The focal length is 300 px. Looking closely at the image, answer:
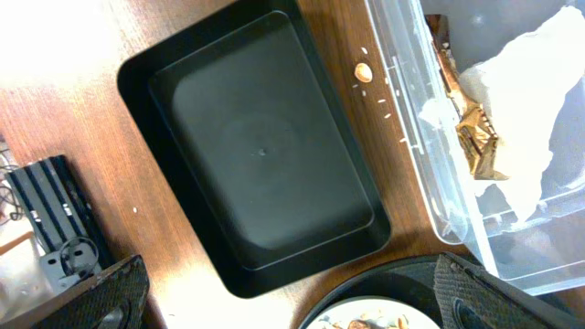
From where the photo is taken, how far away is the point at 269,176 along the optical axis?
13.00 inches

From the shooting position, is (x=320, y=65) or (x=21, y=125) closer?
(x=320, y=65)

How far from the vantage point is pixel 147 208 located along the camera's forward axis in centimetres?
34.8

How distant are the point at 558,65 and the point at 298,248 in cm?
31.5

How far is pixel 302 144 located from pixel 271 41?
111 millimetres

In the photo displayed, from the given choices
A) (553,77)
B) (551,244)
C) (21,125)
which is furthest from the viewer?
(21,125)

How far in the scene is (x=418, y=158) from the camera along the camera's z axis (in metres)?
0.317

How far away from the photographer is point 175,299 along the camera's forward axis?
0.370 metres

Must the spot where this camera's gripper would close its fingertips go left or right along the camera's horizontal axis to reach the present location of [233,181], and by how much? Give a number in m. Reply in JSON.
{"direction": "left", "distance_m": 0.066}

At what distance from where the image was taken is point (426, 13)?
0.941 feet

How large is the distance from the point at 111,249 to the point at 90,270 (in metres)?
0.031

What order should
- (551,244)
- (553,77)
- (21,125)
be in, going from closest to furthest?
1. (553,77)
2. (551,244)
3. (21,125)

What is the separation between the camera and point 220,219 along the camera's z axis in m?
0.344

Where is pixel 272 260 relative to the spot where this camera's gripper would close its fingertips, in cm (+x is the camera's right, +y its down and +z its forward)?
(-2.3, 7.9, 25.5)

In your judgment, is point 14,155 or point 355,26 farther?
point 14,155

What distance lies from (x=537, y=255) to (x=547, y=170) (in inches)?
3.55

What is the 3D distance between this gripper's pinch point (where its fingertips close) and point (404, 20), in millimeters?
214

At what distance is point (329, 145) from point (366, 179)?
0.054 metres

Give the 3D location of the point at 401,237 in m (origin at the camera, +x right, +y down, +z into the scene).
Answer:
(0.123, 0.082, 0.337)

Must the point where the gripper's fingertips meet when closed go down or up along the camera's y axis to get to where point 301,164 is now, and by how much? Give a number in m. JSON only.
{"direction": "up", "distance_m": 0.034}

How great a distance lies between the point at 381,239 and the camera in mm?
306

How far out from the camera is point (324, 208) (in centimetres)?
33.4

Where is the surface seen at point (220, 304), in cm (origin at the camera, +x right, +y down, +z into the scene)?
(-9.0, 17.4, 36.8)

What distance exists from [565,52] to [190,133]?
1.228 ft

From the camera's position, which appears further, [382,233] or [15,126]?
[15,126]

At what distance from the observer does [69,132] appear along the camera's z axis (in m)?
0.335

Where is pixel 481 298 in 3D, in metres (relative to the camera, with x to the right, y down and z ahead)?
(0.046, 0.033, 0.072)
